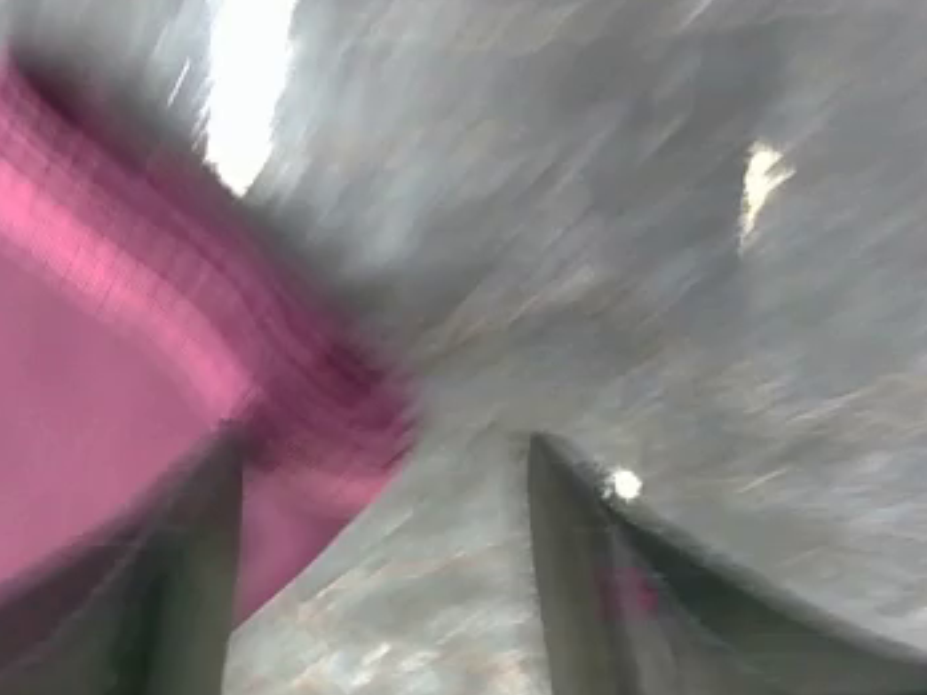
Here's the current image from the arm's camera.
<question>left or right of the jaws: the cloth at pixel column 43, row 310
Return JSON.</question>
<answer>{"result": "left"}</answer>
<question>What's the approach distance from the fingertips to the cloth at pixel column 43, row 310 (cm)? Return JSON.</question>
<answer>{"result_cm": 2.3}</answer>
